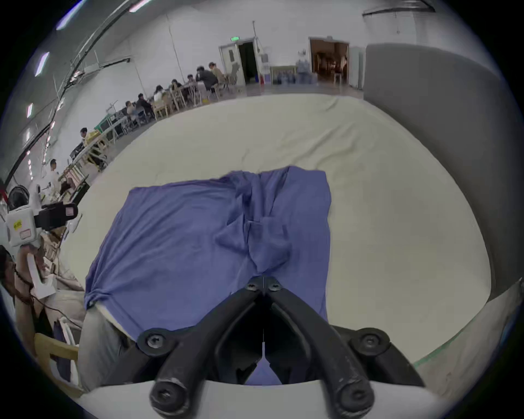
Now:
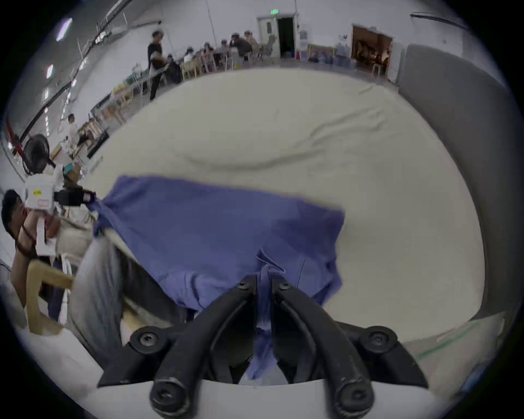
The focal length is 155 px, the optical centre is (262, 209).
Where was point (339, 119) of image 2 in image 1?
[311, 147]
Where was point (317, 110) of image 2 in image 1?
[287, 140]
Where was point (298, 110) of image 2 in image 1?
[267, 145]
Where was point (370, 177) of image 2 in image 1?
[354, 214]
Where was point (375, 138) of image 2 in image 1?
[353, 160]
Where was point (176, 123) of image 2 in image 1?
[146, 176]
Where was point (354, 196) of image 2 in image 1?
[339, 243]
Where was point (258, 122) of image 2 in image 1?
[226, 168]
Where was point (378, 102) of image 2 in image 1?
[349, 113]
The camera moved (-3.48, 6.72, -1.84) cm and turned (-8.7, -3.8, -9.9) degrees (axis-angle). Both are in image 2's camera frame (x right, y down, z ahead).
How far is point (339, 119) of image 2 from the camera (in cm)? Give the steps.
Match in image 1: (311, 147)
Lens distortion: too large to triangulate
Estimated depth ≈ 39.0 cm
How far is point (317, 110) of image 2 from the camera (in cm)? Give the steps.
Match in image 1: (287, 140)
Lens distortion: too large to triangulate
Estimated depth ≈ 42.6 cm
